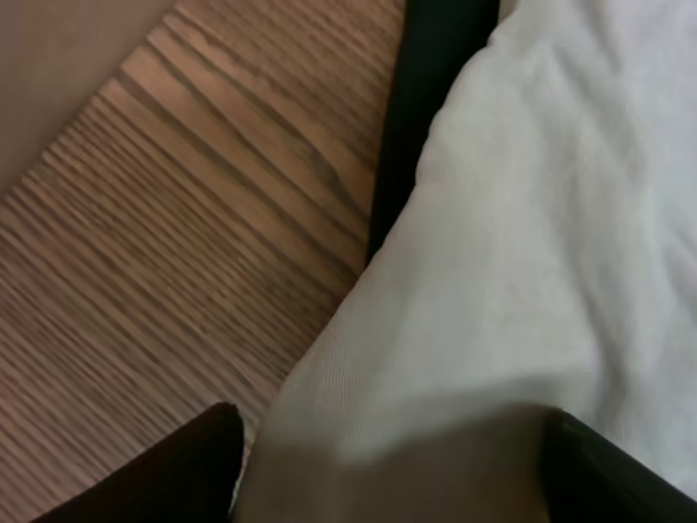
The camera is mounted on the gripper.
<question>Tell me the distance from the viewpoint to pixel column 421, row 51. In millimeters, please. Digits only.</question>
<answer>142</answer>
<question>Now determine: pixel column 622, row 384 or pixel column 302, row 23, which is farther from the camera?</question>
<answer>pixel column 302, row 23</answer>
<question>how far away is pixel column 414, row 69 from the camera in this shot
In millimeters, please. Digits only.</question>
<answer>142</answer>
